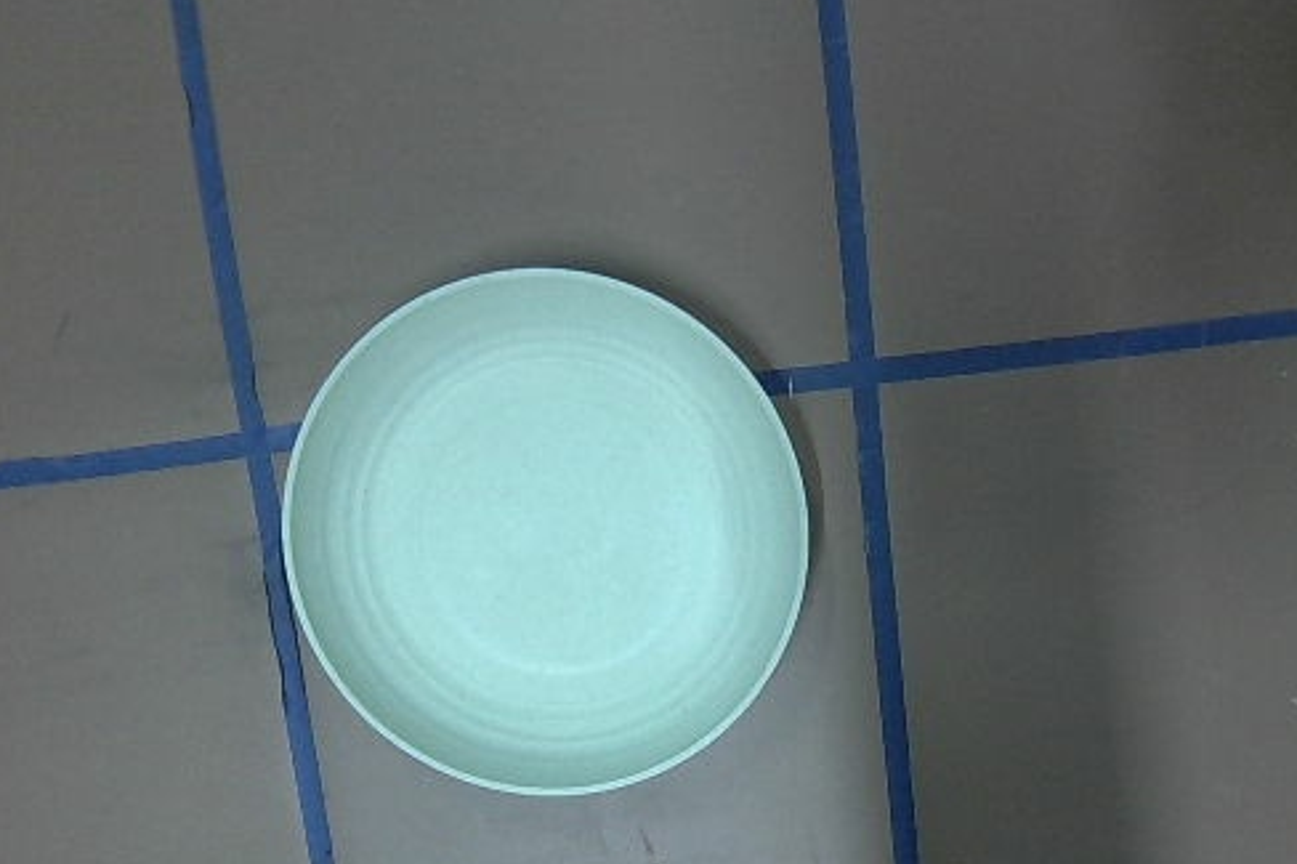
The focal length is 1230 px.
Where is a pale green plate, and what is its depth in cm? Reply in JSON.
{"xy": [548, 538], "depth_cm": 48.8}
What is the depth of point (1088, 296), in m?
0.470
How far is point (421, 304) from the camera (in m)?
0.452
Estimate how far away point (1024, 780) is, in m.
0.500
